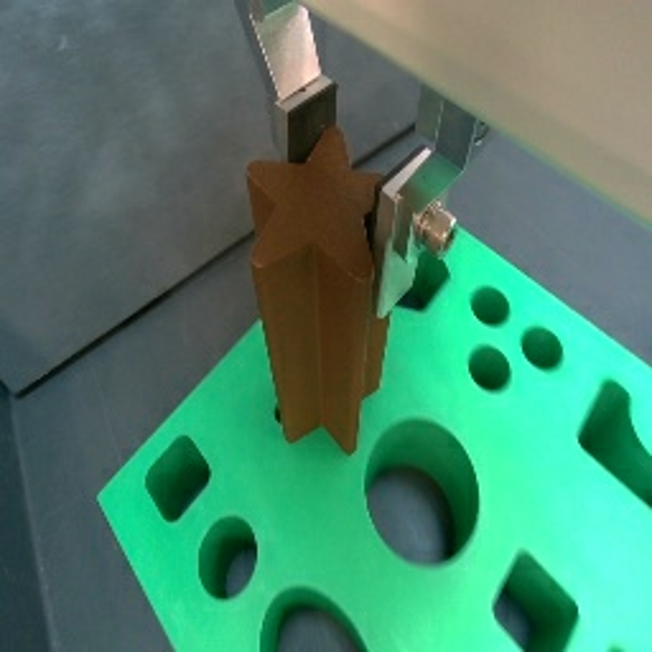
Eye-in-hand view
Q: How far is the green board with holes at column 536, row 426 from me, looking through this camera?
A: 19.8 centimetres
